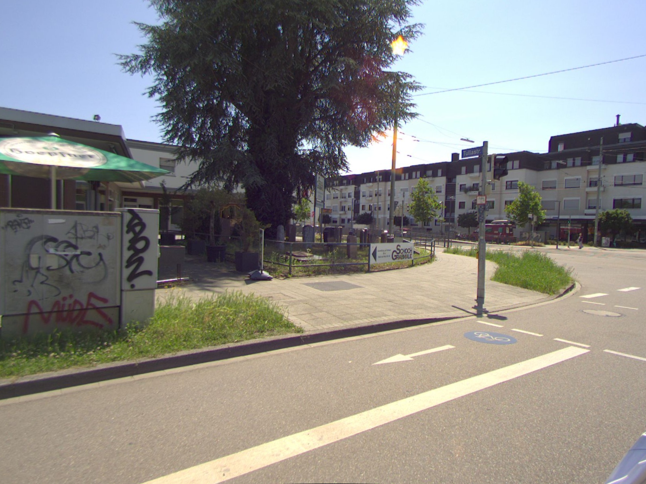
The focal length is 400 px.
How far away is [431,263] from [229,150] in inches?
378

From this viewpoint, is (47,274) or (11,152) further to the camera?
(11,152)

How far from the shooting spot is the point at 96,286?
488 cm

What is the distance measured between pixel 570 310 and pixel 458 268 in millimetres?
6125

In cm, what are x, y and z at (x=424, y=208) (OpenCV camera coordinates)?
(1574, -497, 6127)

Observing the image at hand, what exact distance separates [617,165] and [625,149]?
6.55 ft

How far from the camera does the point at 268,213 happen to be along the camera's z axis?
2023 centimetres

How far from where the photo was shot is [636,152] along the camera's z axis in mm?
47725

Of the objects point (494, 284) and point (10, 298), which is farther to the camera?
point (494, 284)

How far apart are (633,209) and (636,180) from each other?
3.33 metres

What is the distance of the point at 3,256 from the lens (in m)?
4.39

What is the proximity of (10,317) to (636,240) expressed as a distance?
6049 centimetres

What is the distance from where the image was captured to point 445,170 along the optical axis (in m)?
67.1

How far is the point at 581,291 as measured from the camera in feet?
36.7

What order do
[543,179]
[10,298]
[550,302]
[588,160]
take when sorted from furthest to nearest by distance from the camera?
[543,179] > [588,160] > [550,302] > [10,298]

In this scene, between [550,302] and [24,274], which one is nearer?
[24,274]

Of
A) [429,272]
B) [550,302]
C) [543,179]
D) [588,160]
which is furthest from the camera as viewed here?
[543,179]

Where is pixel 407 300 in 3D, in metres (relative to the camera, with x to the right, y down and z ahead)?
(1.71, 1.14, 8.07)

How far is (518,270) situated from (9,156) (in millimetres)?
12847

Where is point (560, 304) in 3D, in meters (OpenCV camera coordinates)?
(5.41, 1.37, 8.98)

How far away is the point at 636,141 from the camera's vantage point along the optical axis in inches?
1880

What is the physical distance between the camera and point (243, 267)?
410 inches

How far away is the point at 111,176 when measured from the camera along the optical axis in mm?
11205
